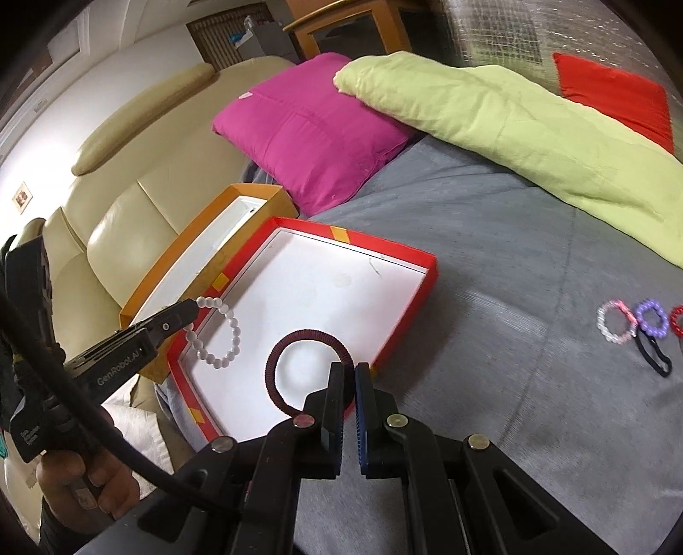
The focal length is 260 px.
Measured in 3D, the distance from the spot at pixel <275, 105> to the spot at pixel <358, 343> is 448 millimetres.
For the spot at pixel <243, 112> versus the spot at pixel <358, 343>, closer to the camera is the spot at pixel <358, 343>.
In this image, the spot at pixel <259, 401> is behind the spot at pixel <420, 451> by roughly 175 millimetres.
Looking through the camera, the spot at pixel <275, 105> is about 374 millimetres away.
